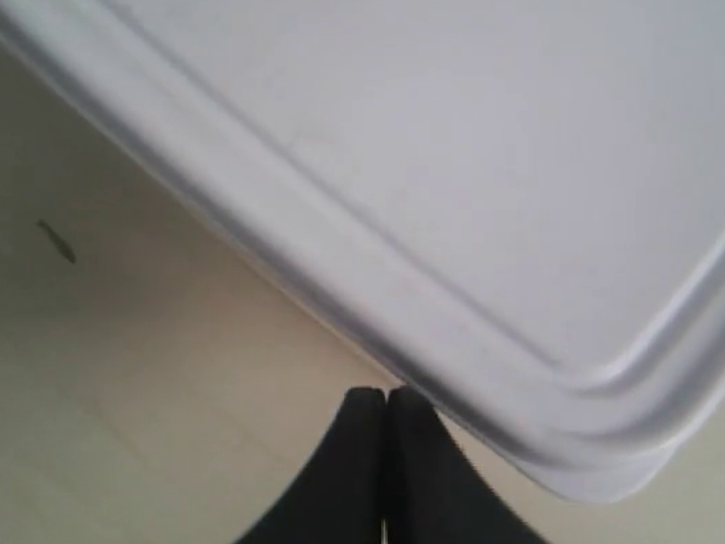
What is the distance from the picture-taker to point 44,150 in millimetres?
185

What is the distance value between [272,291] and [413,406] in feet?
0.28

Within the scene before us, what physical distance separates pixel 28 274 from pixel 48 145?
35 mm

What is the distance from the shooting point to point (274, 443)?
0.18 m

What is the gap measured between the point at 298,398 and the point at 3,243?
0.09m

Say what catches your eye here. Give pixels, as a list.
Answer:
- container (496, 126)

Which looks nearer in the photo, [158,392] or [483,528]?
[483,528]

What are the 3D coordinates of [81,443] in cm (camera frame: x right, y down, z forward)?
(-7.0, 4.3, 17.3)

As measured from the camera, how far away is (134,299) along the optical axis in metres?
0.18

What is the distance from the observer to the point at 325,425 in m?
0.18

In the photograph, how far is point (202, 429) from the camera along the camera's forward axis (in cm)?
17.6

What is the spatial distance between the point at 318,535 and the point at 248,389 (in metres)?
0.11

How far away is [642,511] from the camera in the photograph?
174mm

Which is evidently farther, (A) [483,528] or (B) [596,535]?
(B) [596,535]

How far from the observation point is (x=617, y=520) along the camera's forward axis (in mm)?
174

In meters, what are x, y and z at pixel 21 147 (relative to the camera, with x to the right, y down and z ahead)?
(-0.091, -0.034, 0.184)

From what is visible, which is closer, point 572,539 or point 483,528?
point 483,528

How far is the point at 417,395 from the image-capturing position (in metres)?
0.11
